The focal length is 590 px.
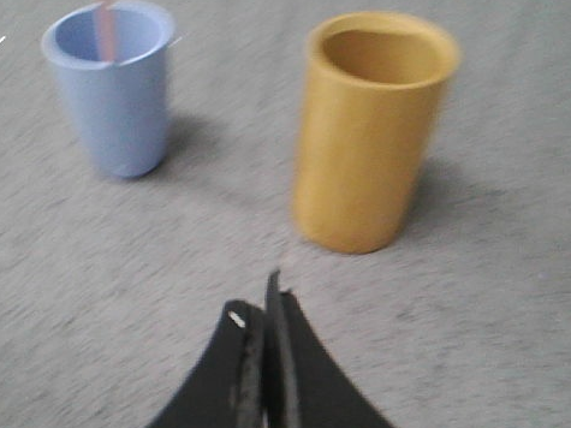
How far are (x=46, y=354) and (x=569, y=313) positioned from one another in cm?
30.8

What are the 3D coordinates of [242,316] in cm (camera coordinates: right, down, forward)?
(-0.8, 1.8, 10.4)

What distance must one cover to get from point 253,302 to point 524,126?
11.25 inches

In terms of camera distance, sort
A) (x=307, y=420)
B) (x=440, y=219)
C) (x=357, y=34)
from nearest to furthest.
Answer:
(x=307, y=420) < (x=357, y=34) < (x=440, y=219)

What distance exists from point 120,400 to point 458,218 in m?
0.25

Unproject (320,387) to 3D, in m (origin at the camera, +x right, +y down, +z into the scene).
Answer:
(0.005, 0.023, 0.082)

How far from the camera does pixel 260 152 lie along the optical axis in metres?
0.46

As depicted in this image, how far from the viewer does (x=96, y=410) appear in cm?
31.2

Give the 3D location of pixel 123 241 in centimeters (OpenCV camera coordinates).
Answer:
(-10.9, 1.8, 39.2)

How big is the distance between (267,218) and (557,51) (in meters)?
0.36

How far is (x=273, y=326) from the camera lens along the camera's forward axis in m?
0.10

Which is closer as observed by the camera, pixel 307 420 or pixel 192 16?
pixel 307 420

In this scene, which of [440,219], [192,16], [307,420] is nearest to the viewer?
[307,420]

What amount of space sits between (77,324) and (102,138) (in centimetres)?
12.5

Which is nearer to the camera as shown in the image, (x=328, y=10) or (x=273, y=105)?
(x=273, y=105)

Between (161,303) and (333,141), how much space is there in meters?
0.14

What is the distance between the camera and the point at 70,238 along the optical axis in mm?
391

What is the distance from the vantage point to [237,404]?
79mm

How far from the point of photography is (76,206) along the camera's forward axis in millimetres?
411

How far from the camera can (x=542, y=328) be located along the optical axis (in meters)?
0.36

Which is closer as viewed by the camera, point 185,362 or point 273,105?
point 185,362

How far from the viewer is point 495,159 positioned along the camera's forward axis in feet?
1.54

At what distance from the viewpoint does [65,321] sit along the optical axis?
34.8cm
